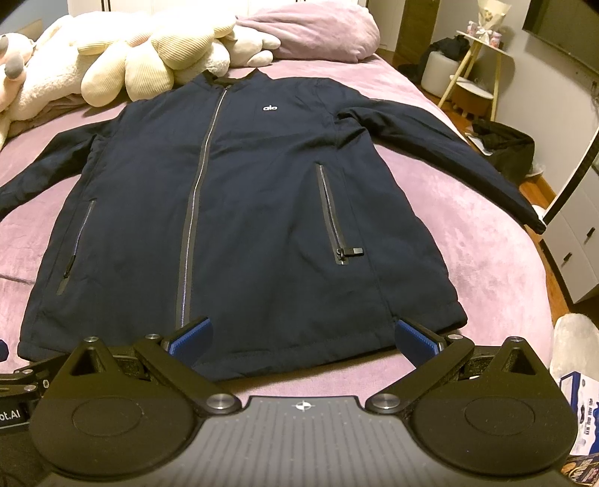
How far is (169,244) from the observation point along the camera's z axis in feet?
0.97

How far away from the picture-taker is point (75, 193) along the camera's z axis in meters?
0.33

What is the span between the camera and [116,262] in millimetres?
274

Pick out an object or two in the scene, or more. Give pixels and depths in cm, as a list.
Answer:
- pink pillow (310, 33): 72.5 cm

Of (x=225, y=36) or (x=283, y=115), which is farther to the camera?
(x=225, y=36)

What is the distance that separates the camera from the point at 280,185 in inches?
13.64

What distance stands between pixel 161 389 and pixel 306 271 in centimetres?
22.9

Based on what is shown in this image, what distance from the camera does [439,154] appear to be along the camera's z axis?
408 millimetres

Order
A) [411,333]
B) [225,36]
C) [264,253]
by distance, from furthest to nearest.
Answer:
[225,36], [264,253], [411,333]

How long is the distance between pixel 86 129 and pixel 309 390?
654 mm

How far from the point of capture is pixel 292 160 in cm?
38.0

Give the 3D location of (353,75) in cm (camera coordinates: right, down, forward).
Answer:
(14.6, -52.6, 70.1)

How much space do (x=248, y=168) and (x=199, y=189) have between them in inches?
2.92

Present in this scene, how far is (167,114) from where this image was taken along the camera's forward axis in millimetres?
489

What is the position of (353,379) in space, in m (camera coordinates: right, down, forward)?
(0.047, 0.119, 0.244)

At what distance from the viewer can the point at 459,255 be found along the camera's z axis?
0.32 m

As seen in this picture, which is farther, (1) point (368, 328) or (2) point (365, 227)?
(2) point (365, 227)

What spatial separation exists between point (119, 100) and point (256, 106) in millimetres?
502
